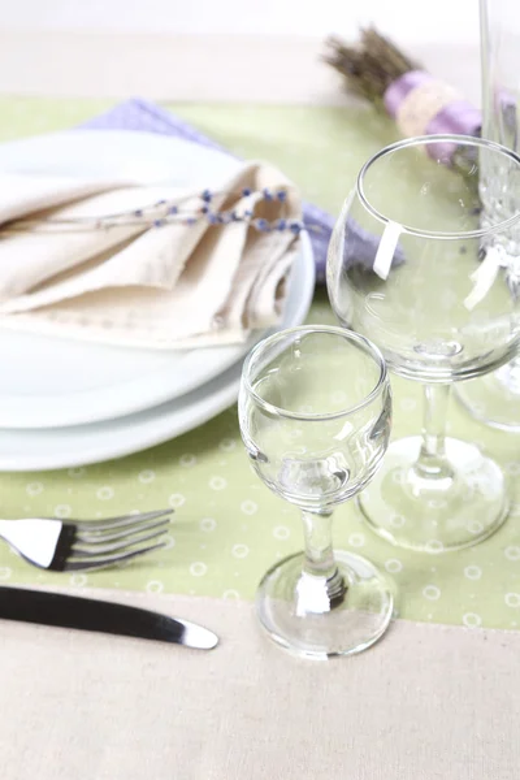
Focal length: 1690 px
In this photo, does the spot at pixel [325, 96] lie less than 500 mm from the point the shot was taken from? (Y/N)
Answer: N
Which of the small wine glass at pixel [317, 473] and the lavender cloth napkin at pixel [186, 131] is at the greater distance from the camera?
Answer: The lavender cloth napkin
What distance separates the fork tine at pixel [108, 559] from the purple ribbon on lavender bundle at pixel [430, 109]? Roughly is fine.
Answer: 340 mm
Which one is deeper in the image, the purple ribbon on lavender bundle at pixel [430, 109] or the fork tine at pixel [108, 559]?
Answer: The purple ribbon on lavender bundle
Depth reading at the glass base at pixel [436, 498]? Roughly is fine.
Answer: 778 mm
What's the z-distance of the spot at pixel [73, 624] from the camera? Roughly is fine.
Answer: 722 mm
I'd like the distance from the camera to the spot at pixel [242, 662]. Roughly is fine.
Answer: 710 mm
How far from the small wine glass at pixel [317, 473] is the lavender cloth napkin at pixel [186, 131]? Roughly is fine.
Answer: 342 mm
